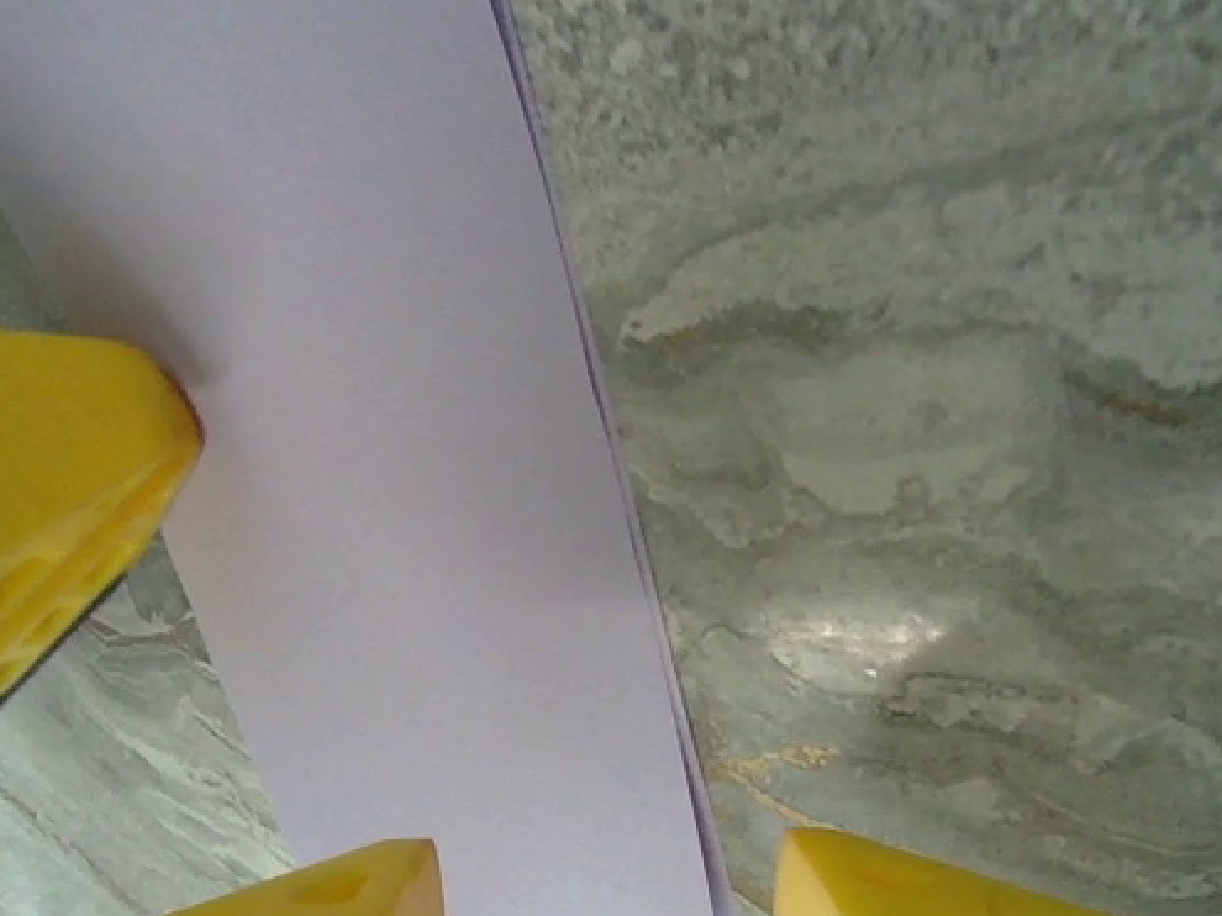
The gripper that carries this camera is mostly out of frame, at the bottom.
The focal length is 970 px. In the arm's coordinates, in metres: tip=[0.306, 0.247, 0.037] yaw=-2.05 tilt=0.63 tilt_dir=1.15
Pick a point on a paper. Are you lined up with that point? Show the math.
Paper: pixel (245, 137)
Spot straight below the gripper: (725, 755)
Gap right in the image ≈ -0.063 m
Gap up in the image ≈ 0.063 m
Image right, in the arm's axes = (cos(yaw), sin(yaw)) = (cos(-2.05), sin(-2.05)) = (-0.461, -0.887)
Image up, in the arm's axes = (-sin(yaw), cos(yaw)) = (0.887, -0.461)
Move = gap right × image right + gap up × image up = -0.063 × (-0.461, -0.887) + 0.063 × (0.887, -0.461) = (0.085, 0.027) m
Goal = tip + move = (0.306, 0.247) + (0.085, 0.027) = (0.391, 0.274) m
Length of the move = √(0.085² + 0.027²) = 0.089 m
Lined up (within 0.02 m)? 0.089 ≥ 0.02, so no
